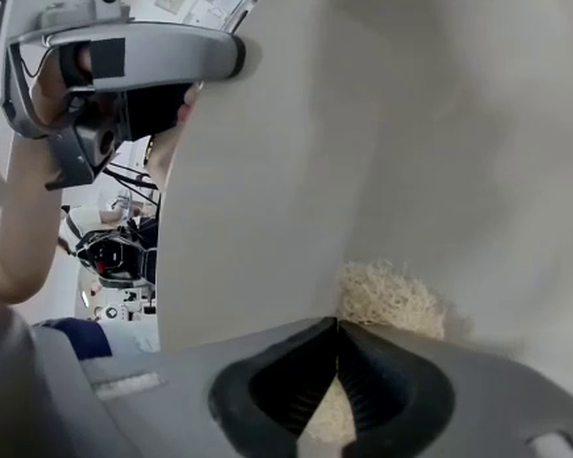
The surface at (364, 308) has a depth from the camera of 0.11m.
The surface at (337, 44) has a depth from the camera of 0.09m.
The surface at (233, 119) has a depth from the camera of 0.11m.
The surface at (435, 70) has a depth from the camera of 0.07m.
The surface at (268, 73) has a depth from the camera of 0.10m.
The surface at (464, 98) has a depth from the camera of 0.07m.
